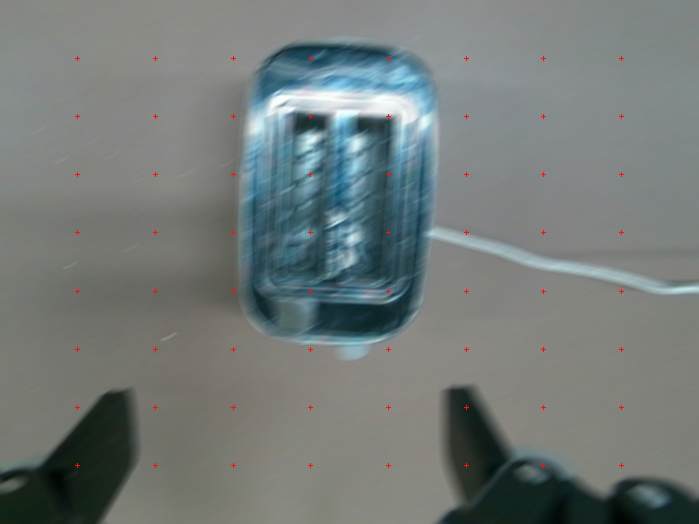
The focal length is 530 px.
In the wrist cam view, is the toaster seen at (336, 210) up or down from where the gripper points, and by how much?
2.5 centimeters up in the tool frame.
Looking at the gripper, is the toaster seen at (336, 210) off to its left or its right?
That's right.
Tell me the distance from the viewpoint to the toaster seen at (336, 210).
42.8 centimeters from the camera.
